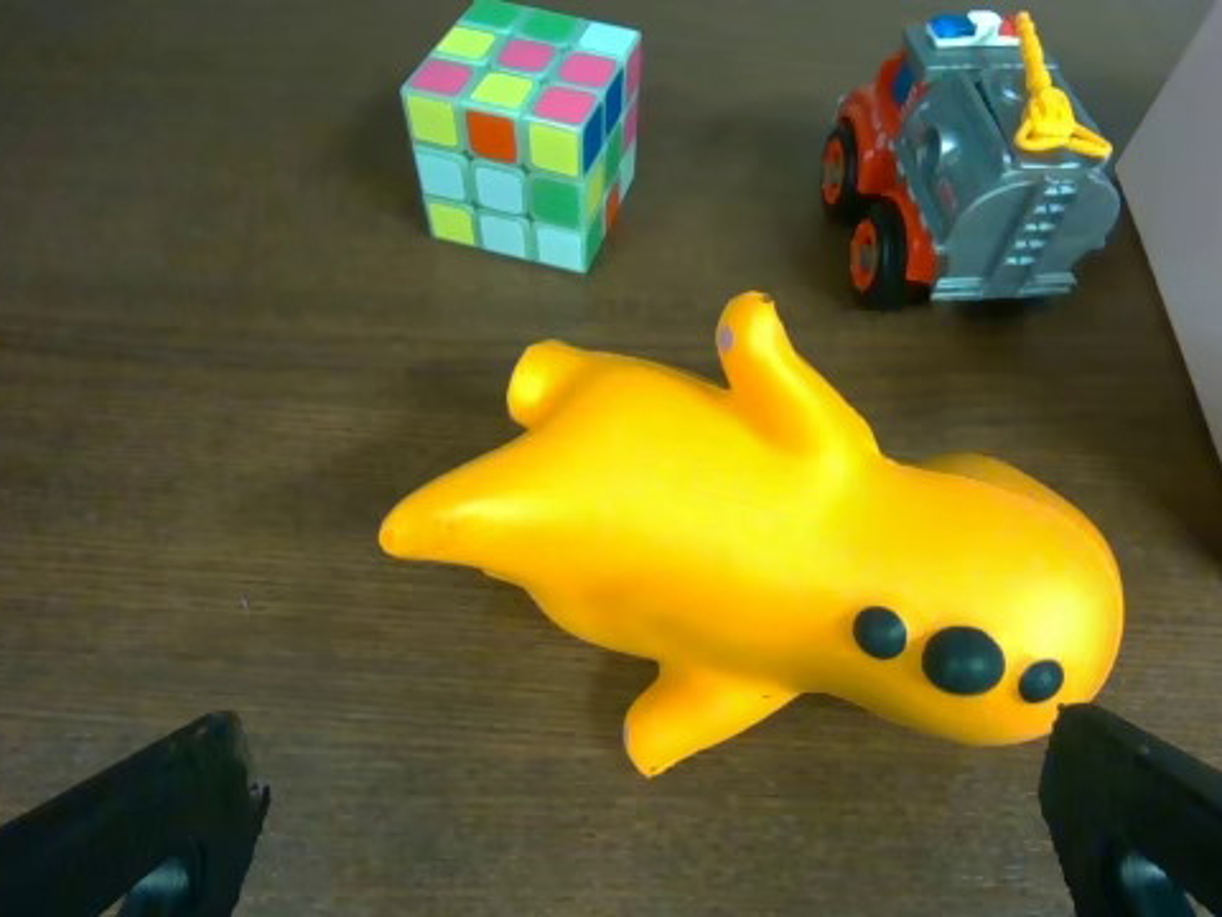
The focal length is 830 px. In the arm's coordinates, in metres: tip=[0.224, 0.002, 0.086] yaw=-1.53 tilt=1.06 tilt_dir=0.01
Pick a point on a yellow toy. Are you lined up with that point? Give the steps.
Yellow toy: at (698, 513)
Spot straight below the gripper: (629, 879)
Offset right in the image ≈ 0.009 m
Offset up in the image ≈ 0.055 m
Image right, in the arm's axes = (cos(yaw), sin(yaw)) = (cos(-1.53), sin(-1.53)) = (0.041, -0.999)
Image up, in the arm's axes = (-sin(yaw), cos(yaw)) = (0.999, 0.041)
Move = offset right × image right + offset up × image up = 0.009 × (0.041, -0.999) + 0.055 × (0.999, 0.041) = (0.055, -0.007) m
New position = tip + move = (0.224, 0.002) + (0.055, -0.007) = (0.279, -0.005) m
Distance to move = √(0.055² + (-0.007)²) = 0.055 m
Lined up (within 0.02 m)? 0.055 ≥ 0.02, so no
